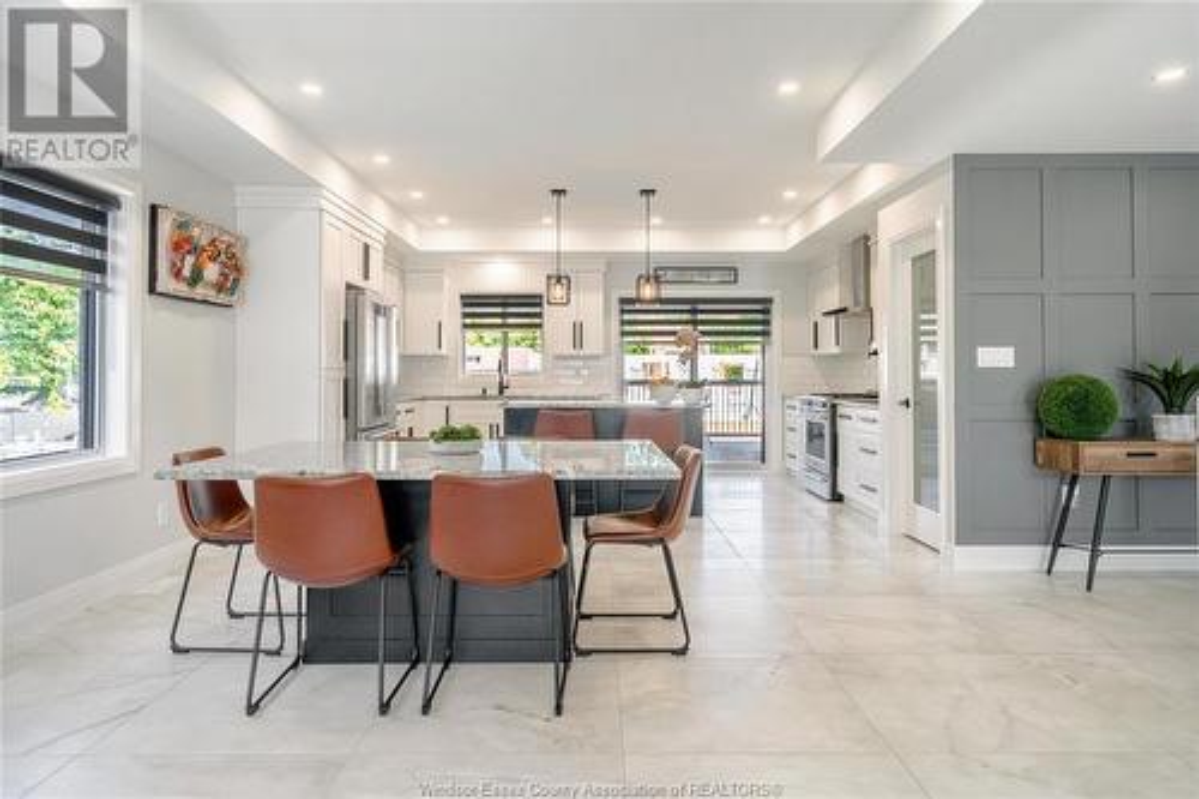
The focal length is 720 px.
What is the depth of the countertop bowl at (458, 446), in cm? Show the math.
Endpoints: (429, 448), (482, 447)
Actual span ≈ 22.3 cm
Span in pixels = √((482 - 429)² + (448 - 447)²) = 53 px
Depth = focal length × actual span / span in pixels = 720 × 22.3 / 53 = 302.9 cm
